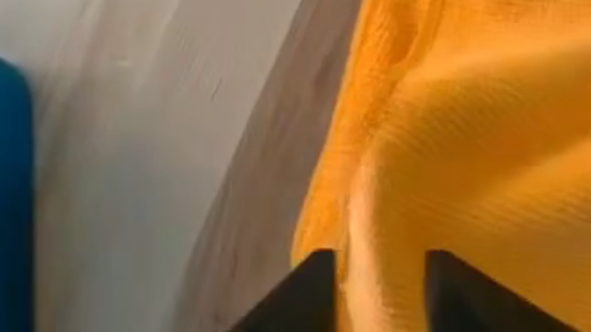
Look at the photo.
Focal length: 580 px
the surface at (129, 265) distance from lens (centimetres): 20
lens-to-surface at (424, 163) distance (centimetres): 13
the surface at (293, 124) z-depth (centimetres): 19
